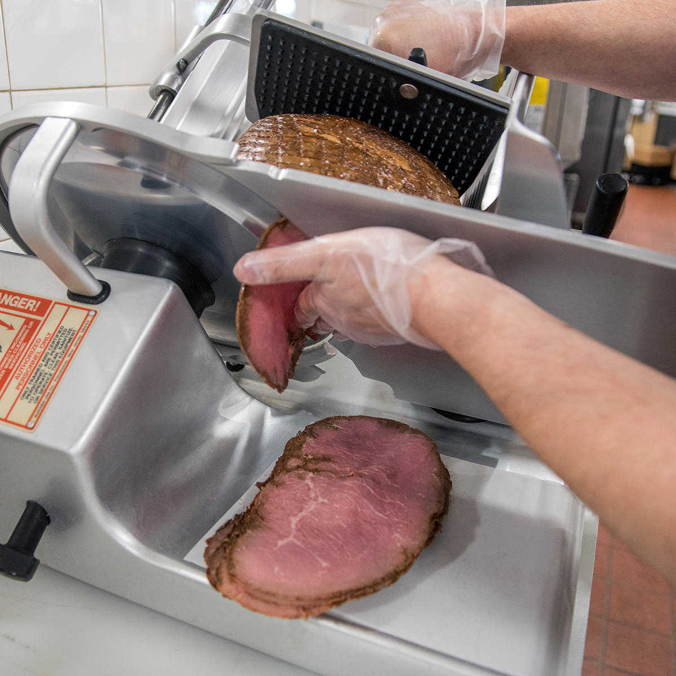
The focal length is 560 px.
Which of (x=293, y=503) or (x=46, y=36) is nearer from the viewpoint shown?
(x=293, y=503)

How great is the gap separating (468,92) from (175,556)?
779 millimetres

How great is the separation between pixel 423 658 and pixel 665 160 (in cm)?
955

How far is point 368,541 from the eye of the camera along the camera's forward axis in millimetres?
685

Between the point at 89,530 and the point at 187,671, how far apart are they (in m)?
0.21

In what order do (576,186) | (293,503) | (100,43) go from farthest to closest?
(576,186), (100,43), (293,503)

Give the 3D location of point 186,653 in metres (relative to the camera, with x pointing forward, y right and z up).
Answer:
(0.71, -0.19, -0.40)

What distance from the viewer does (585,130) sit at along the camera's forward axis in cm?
394

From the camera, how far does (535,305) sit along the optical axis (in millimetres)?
589

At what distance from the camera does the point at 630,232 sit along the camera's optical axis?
5766 millimetres

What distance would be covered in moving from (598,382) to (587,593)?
38 cm

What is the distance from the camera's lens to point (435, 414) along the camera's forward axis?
41.2 inches

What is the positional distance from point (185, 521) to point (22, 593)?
0.25 metres

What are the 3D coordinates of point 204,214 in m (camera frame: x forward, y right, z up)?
(0.72, -0.17, 0.16)

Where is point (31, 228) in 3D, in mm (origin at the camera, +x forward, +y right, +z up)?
(609, -334, 119)

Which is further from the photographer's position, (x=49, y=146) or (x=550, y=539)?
(x=550, y=539)

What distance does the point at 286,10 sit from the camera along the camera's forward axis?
2.10 meters

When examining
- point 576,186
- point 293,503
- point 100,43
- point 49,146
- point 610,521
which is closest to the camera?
point 610,521

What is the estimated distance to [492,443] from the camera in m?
0.99

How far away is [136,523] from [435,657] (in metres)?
0.39

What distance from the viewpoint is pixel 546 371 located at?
19.9 inches

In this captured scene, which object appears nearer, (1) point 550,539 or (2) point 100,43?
(1) point 550,539

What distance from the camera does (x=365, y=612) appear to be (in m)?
0.65
